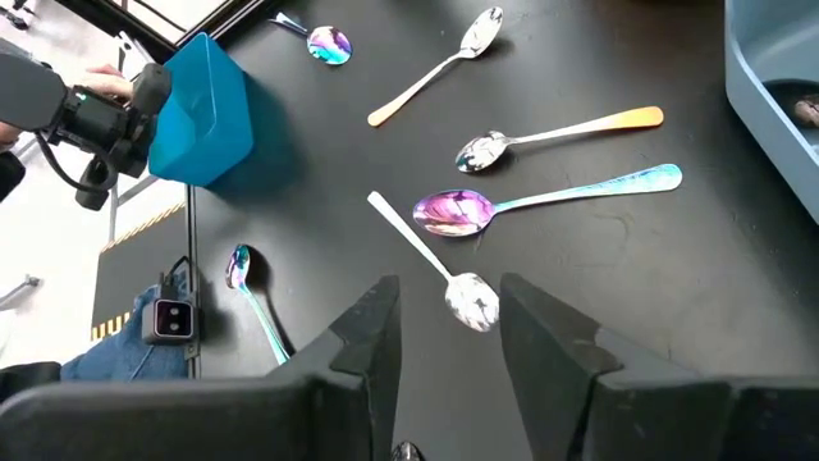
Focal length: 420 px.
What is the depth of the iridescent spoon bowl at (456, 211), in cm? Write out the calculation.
Physical size ≈ 20.0 cm
Opposite edges: (414, 218), (677, 186)
Size in the image = √((677 - 414)² + (218 - 186)²) = 265 px
Distance from the camera = focal length · physical size / size in the image = 420 · 20.0 / 265 = 31.7 cm
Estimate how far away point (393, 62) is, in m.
0.468
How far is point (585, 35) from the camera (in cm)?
36.4
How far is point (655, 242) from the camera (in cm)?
29.3
